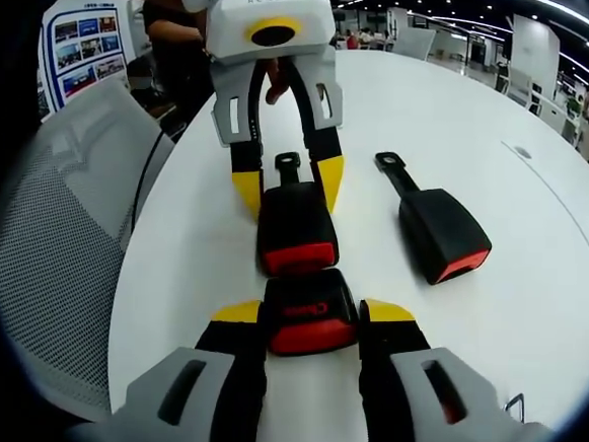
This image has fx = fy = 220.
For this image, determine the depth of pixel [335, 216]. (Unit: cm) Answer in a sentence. From the lens, pixel [335, 216] is about 17.9 cm away.
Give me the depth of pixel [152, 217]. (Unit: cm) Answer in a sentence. Seen from the camera, pixel [152, 217] lies at a depth of 21.1 cm.
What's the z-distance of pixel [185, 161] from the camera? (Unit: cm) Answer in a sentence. Seen from the camera, pixel [185, 161] lies at a depth of 28.7 cm.
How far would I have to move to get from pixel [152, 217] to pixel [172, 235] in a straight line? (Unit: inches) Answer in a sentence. Pixel [152, 217] and pixel [172, 235] are 2.2 in apart.
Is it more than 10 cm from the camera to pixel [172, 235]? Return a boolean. true
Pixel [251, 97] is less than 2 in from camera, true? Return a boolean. false
